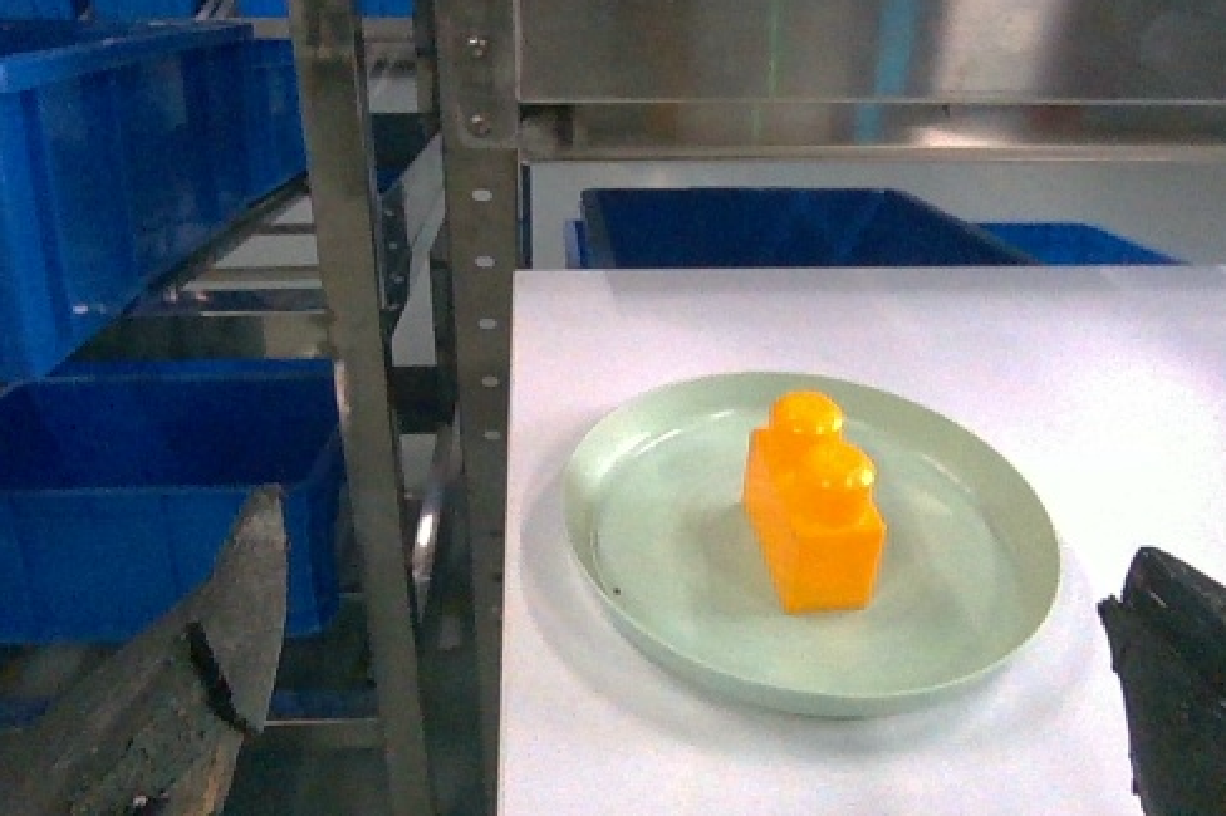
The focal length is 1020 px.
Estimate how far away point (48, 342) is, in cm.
56.3
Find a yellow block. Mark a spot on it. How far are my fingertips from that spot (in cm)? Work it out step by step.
Where the fingertips would meet: pixel (688, 601), depth ~ 10.0 cm
Yellow block: pixel (817, 505), depth ~ 33.5 cm
Forward = object depth - fingertip depth = 33.5 - 10.0 = 23.5 cm
Right of the fingertips ~ 6.3 cm
Down from the fingertips ~ 2.2 cm
Distance = sqrt(forward**2 + right**2 + down**2) = sqrt(23.5**2 + 6.3**2 + 2.2**2) = 24.4 cm
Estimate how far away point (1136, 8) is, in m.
0.503
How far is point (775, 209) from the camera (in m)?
1.079
